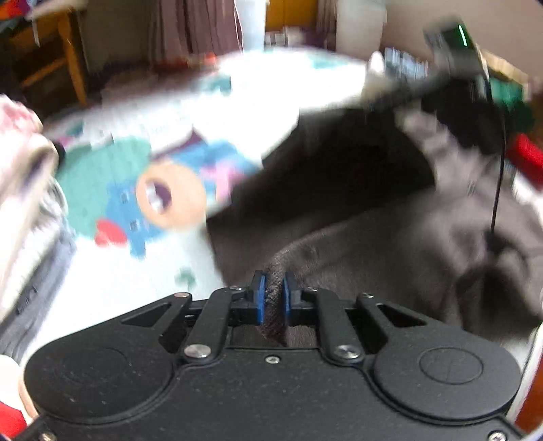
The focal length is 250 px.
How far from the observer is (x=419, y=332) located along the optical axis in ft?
0.207

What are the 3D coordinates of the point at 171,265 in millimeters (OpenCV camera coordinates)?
(-143, 65, 326)

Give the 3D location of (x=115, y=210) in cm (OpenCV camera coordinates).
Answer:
(-28.9, -1.6, 39.4)

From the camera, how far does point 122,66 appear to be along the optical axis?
0.909m

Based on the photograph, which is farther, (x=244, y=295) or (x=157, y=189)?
(x=157, y=189)

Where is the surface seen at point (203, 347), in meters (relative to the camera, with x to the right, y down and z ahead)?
(-0.020, 0.035, 0.061)

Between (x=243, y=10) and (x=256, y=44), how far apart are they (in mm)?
245

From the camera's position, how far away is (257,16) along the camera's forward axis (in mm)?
1026

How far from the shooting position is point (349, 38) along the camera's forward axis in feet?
3.960

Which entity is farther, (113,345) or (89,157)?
(89,157)

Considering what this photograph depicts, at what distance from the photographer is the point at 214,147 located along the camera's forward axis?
0.528 metres

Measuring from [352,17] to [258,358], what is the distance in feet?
5.640

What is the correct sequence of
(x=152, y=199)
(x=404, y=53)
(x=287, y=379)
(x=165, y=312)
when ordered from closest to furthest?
(x=287, y=379), (x=165, y=312), (x=152, y=199), (x=404, y=53)

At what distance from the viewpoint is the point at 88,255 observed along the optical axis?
32.3cm

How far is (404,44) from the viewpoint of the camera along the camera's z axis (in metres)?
1.216

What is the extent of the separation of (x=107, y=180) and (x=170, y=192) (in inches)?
6.95

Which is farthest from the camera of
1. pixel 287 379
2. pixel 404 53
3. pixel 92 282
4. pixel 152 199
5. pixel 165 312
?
pixel 404 53

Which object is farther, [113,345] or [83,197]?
[83,197]

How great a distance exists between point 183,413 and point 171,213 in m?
0.388

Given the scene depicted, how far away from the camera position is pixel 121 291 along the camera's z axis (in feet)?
0.952

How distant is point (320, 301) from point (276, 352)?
34mm

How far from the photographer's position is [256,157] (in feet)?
1.653

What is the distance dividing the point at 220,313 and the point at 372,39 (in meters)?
1.737
